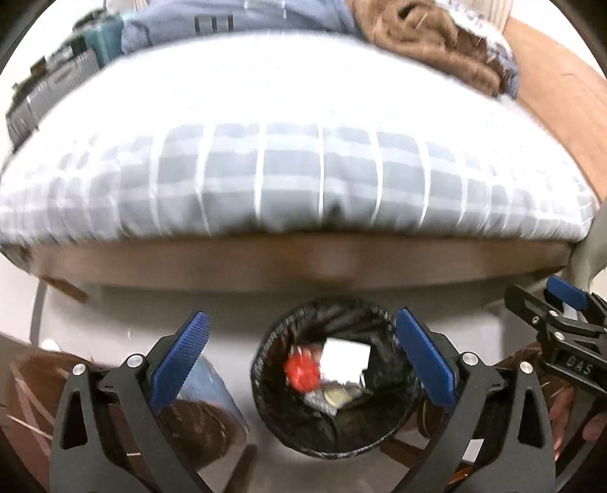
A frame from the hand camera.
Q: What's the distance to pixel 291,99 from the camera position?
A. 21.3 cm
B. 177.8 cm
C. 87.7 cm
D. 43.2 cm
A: A
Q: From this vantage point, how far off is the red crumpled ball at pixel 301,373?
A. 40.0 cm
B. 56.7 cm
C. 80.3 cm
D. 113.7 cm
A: A
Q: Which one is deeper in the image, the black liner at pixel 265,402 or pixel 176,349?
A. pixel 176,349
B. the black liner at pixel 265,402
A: B
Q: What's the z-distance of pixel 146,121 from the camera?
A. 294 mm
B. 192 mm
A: B
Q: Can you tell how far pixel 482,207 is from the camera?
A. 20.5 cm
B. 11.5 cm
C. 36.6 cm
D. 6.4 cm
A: A
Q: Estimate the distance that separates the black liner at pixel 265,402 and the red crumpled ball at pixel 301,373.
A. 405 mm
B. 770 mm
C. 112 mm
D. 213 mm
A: C
